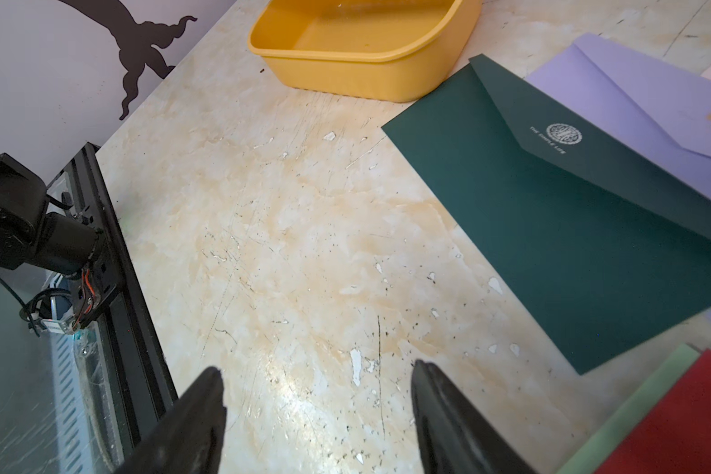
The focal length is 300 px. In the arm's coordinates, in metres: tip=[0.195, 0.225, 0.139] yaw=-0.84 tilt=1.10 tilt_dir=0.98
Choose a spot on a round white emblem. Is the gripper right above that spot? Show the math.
Round white emblem: at (562, 134)
Spot straight below the gripper: (406, 403)
Gap right in the image ≈ 0.133 m
Gap up in the image ≈ 0.148 m
Image right, in the arm's axes = (cos(yaw), sin(yaw)) = (cos(-0.84), sin(-0.84)) = (0.667, -0.745)
Image up, in the arm's axes = (-sin(yaw), cos(yaw)) = (0.745, 0.667)
Move = gap right × image right + gap up × image up = 0.133 × (0.667, -0.745) + 0.148 × (0.745, 0.667) = (0.199, 0.000) m
Goal = tip + move = (0.195, 0.225) + (0.199, 0.000) = (0.394, 0.225) m
Length of the move = √(0.199² + 0.000²) = 0.199 m
Lined up (within 0.02 m)? 0.199 ≥ 0.02, so no
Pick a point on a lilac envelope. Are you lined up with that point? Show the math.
Lilac envelope: at (632, 94)
Spot straight below the gripper: (406, 403)
Gap right in the image ≈ 0.184 m
Gap up in the image ≈ 0.171 m
Image right, in the arm's axes = (cos(yaw), sin(yaw)) = (cos(-0.84), sin(-0.84)) = (0.667, -0.745)
Image up, in the arm's axes = (-sin(yaw), cos(yaw)) = (0.745, 0.667)
Move = gap right × image right + gap up × image up = 0.184 × (0.667, -0.745) + 0.171 × (0.745, 0.667) = (0.250, -0.023) m
Goal = tip + move = (0.195, 0.225) + (0.250, -0.023) = (0.445, 0.202) m
Length of the move = √(0.250² + (-0.023)²) = 0.251 m
Lined up (within 0.02 m)? 0.251 ≥ 0.02, so no
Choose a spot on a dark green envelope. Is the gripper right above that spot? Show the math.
Dark green envelope: at (608, 271)
Spot straight below the gripper: (406, 403)
Gap right in the image ≈ 0.125 m
Gap up in the image ≈ 0.060 m
Image right, in the arm's axes = (cos(yaw), sin(yaw)) = (cos(-0.84), sin(-0.84)) = (0.667, -0.745)
Image up, in the arm's axes = (-sin(yaw), cos(yaw)) = (0.745, 0.667)
Move = gap right × image right + gap up × image up = 0.125 × (0.667, -0.745) + 0.060 × (0.745, 0.667) = (0.128, -0.053) m
Goal = tip + move = (0.195, 0.225) + (0.128, -0.053) = (0.323, 0.172) m
Length of the move = √(0.128² + (-0.053)²) = 0.139 m
Lined up (within 0.02 m)? 0.139 ≥ 0.02, so no
